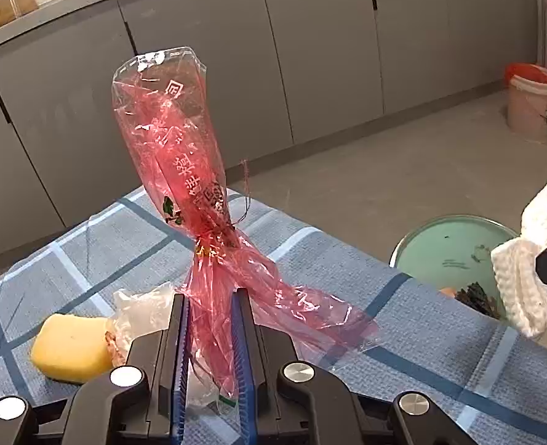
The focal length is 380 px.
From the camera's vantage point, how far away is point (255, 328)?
0.097 metres

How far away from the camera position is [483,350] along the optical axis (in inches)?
9.03

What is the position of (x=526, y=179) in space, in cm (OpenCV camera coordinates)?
(90.7, -13.8, 112.6)

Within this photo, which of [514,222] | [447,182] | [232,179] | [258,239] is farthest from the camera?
[232,179]

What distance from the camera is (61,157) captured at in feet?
3.393

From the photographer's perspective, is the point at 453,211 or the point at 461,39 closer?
the point at 453,211

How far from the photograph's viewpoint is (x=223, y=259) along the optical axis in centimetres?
12.8

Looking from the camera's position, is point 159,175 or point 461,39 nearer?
point 159,175

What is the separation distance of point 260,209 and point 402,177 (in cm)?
96.2

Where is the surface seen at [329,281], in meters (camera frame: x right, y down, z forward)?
(0.046, 0.048, 0.308)

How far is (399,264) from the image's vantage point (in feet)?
1.489

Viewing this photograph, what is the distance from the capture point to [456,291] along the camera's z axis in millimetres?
534

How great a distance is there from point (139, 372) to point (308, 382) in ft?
0.118

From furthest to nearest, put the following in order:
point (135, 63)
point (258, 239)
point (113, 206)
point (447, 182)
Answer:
point (447, 182) > point (113, 206) > point (258, 239) > point (135, 63)

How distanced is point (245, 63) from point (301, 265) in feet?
3.112

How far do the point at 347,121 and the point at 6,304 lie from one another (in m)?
1.280

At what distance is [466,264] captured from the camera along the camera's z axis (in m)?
0.517

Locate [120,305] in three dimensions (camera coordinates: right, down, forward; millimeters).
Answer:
(-95, 54, 224)

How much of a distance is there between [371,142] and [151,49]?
88.0 centimetres

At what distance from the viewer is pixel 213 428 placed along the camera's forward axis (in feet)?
0.730

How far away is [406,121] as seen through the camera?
150.8cm

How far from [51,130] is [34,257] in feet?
2.521

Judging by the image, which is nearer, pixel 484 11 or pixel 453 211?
pixel 453 211
